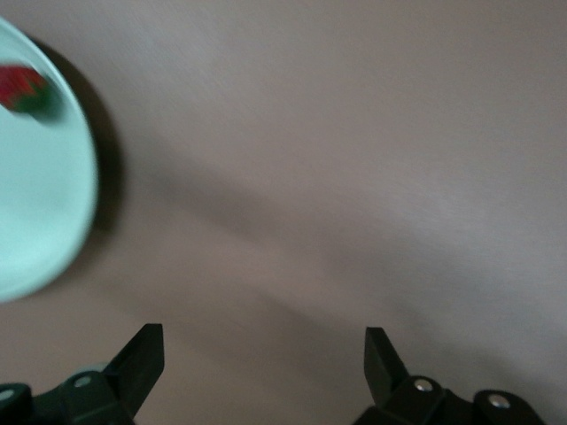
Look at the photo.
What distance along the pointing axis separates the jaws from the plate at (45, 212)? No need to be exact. 0.09 m
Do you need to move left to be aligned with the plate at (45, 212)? yes
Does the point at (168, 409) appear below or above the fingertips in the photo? below
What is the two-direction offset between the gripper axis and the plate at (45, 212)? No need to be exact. left 0.16 m / up 0.06 m
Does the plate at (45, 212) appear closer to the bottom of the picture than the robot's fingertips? no
